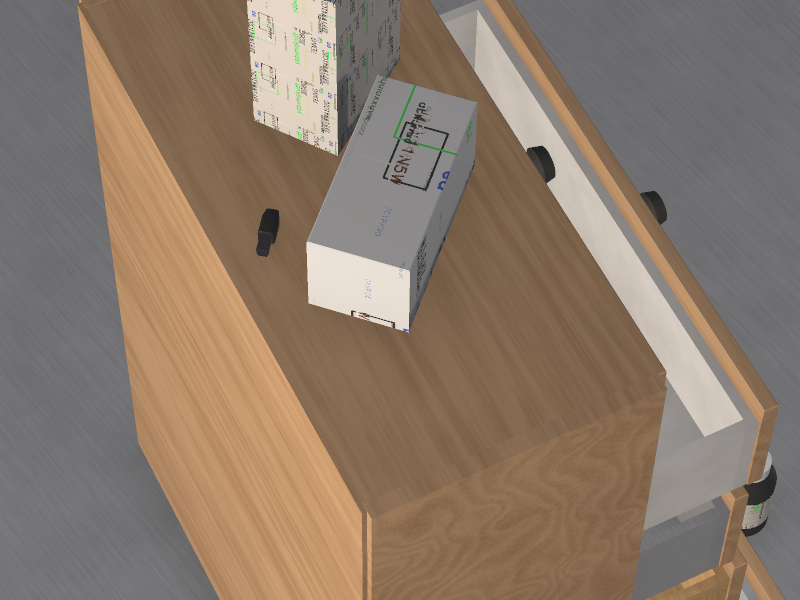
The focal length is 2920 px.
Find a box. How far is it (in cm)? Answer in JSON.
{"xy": [391, 203], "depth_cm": 182.2}
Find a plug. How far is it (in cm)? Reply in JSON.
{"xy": [267, 231], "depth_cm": 188.1}
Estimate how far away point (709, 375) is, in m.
2.030
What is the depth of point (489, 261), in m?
1.885
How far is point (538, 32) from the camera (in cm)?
275.2
